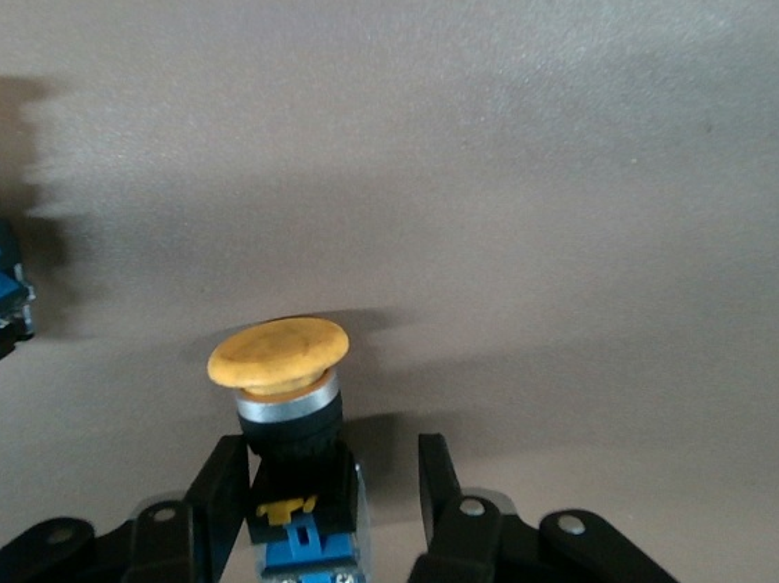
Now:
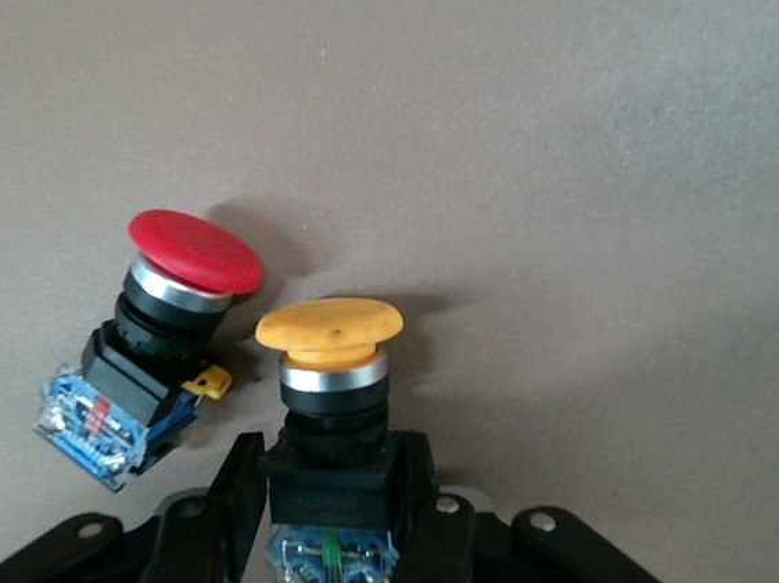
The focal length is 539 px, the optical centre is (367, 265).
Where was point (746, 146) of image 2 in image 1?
out of view
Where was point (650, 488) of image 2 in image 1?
[233, 290]
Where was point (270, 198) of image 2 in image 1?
out of view
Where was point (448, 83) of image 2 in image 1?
out of view
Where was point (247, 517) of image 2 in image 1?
on the gripper
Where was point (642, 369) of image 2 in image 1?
[234, 180]
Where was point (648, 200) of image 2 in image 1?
[253, 15]
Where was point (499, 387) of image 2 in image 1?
[106, 184]
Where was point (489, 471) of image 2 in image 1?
[93, 265]
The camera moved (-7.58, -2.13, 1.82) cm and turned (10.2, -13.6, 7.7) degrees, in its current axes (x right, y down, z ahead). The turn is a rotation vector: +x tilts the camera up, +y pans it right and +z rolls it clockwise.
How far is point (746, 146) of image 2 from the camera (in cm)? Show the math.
Match in image 1: out of view, so can't triangulate
Estimated depth ≈ 13.5 cm
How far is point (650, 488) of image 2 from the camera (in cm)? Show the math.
Match in image 1: (233, 290)
Lens distortion: small
With the camera's turn undone = (233, 290) rotated by (-10.2, 13.6, -7.7) degrees = (373, 395)
Disparity in x = 373 - 650 = -277 px
Pixels from centre = 373 - 367 = 6 px
Depth = (focal length · move right - pixels from centre · move ahead) / disparity = (539 · (-7.58) - 6 · 1.82) / (-277) = (-4085.62 - 10.92) / (-277) = -4096.54 / (-277) = 14.8 cm
